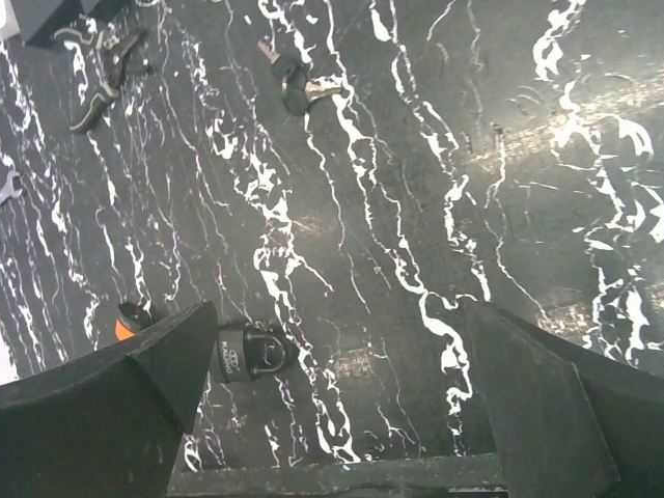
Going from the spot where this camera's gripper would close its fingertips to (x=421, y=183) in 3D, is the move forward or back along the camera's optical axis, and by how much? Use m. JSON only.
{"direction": "forward", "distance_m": 0.193}

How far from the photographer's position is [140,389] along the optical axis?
98 mm

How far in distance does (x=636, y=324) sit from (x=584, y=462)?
0.834 ft

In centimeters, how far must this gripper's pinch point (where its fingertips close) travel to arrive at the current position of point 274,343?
29.9

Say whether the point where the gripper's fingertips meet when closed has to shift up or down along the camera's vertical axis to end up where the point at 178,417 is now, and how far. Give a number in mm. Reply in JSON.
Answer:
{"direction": "down", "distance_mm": 25}

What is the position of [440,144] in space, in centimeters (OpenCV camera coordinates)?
(8.1, -7.7, 33.1)

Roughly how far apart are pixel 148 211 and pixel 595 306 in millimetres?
446

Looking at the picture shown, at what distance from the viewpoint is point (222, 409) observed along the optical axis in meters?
0.49

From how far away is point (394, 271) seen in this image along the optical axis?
0.36 m

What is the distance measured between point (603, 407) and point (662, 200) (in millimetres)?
256

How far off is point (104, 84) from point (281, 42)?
0.24 m

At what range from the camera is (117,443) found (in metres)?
0.09

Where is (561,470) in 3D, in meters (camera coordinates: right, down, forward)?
(0.045, 0.043, 0.084)

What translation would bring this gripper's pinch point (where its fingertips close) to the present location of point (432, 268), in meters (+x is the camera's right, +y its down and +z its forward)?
(0.080, -0.004, 0.197)

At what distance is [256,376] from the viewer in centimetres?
44.0

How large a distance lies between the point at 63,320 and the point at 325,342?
0.43 m

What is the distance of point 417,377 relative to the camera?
1.196ft

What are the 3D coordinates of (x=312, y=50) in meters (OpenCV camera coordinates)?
(-0.016, -0.166, 0.376)

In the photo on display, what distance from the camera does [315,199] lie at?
0.39 m

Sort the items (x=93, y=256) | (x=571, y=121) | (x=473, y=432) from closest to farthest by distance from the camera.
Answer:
(x=571, y=121) → (x=473, y=432) → (x=93, y=256)

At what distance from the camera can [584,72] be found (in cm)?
27.8

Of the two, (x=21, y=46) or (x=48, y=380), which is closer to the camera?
(x=48, y=380)

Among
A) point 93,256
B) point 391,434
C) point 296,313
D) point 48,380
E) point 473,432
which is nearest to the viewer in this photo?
point 48,380

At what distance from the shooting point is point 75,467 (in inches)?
2.96

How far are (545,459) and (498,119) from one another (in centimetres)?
26.4

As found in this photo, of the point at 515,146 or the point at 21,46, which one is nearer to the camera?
the point at 515,146

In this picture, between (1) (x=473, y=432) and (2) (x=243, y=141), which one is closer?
(1) (x=473, y=432)
